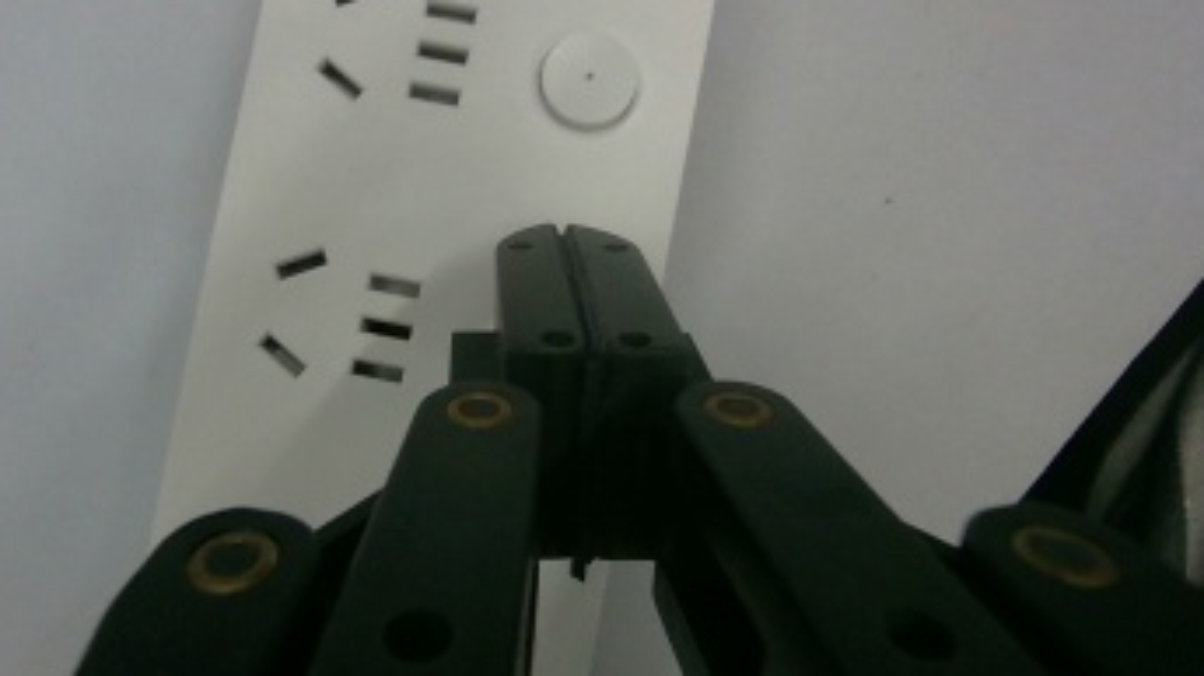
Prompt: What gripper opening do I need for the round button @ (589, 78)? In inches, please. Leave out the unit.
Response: 0.6

